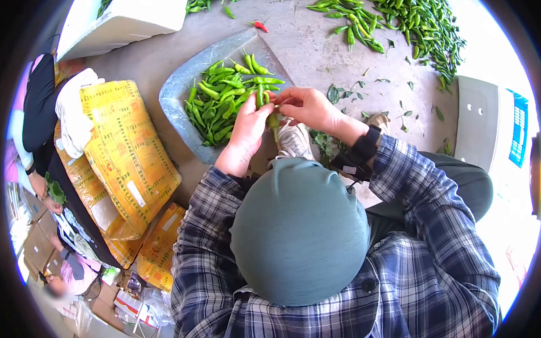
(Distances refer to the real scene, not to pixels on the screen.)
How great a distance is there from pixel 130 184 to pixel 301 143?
1.624 ft

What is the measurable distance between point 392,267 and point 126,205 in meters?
0.540

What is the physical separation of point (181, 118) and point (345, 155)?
42.7 cm

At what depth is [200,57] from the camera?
1.202 feet

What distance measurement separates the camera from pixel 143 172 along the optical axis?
43.0 centimetres

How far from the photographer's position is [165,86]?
0.367 meters

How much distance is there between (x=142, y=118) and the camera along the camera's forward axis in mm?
459

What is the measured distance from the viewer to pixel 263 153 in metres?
0.521

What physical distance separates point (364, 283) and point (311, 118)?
245mm

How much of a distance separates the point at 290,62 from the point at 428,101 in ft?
1.810

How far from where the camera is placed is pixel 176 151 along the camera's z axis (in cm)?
57.9

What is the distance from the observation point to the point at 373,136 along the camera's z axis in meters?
0.238

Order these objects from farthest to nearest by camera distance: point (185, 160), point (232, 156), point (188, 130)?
1. point (185, 160)
2. point (188, 130)
3. point (232, 156)

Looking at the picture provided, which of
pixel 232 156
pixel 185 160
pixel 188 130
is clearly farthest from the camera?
pixel 185 160

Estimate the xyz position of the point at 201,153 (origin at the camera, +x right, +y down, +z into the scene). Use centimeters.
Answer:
(-18.9, -4.4, 45.4)

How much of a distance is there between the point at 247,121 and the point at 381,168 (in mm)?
233

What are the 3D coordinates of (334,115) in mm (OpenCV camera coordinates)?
(101, -86, 259)

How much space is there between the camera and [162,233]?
0.512m

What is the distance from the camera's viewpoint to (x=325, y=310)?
0.106 meters

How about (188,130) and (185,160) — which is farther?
(185,160)

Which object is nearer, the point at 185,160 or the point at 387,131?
the point at 387,131

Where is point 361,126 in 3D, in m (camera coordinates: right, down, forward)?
(0.142, -0.068, 0.247)
